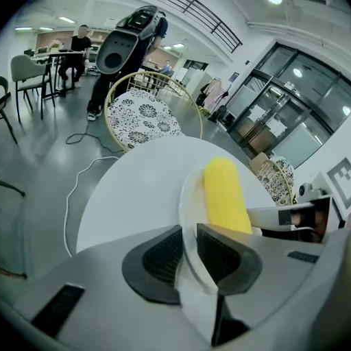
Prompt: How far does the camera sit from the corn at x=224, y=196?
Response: The camera is 124 mm from the corn at x=224, y=196.

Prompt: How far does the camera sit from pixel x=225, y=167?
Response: The camera is 137 mm from pixel x=225, y=167.

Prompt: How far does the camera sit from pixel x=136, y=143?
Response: The camera is 416 mm from pixel x=136, y=143.

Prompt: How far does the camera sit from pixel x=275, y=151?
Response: The camera is 2286 mm from pixel x=275, y=151.

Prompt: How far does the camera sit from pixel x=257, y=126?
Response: The camera is 2641 mm from pixel x=257, y=126.

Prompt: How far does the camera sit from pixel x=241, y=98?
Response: The camera is 2868 mm from pixel x=241, y=98.

